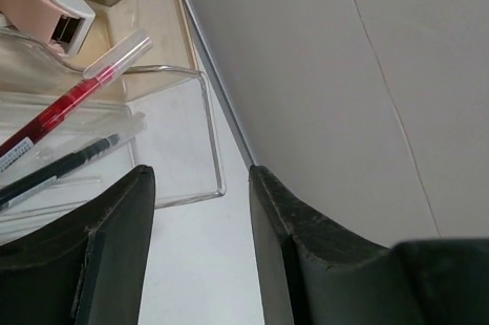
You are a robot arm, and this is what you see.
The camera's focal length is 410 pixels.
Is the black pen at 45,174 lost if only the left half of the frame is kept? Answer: no
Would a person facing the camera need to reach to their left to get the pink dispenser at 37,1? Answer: no
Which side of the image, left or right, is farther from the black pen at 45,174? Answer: right
